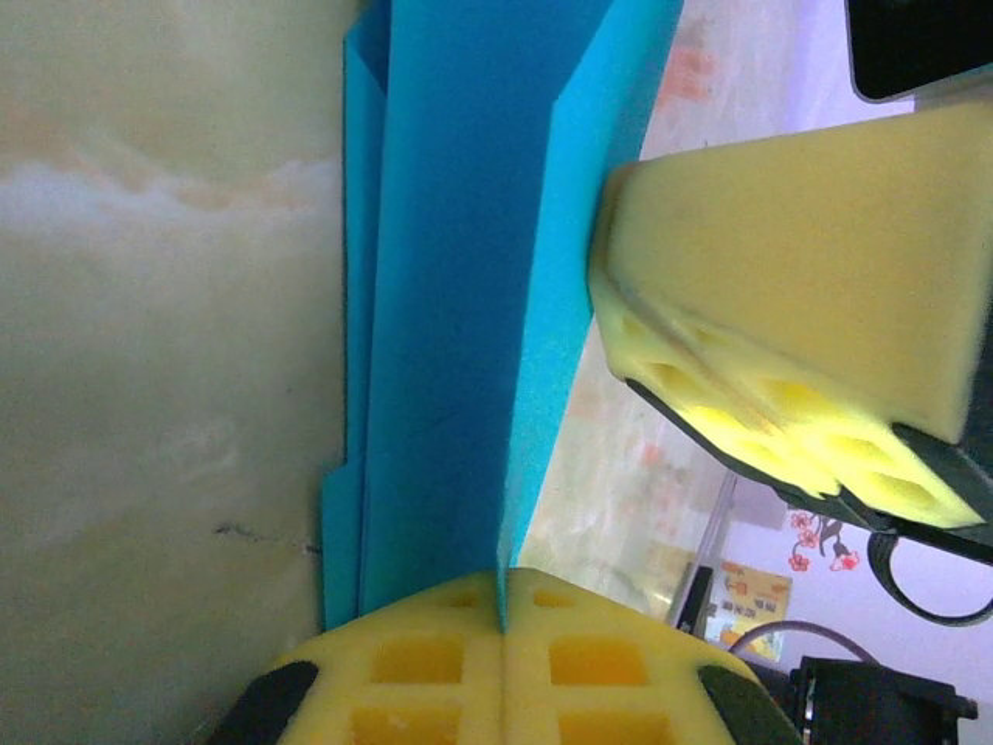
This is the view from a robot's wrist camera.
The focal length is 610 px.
[request] Fingertips to the folded blue paper seen at [464, 312]: how far? (in millimeters)
[reply] About 48 mm.
